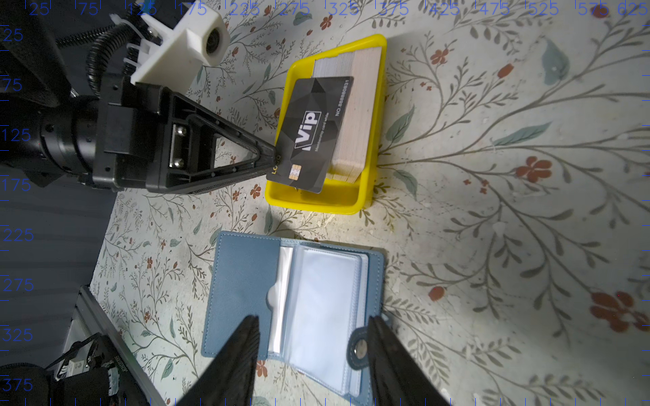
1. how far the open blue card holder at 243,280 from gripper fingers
The open blue card holder at 243,280 is 12.2 cm away.
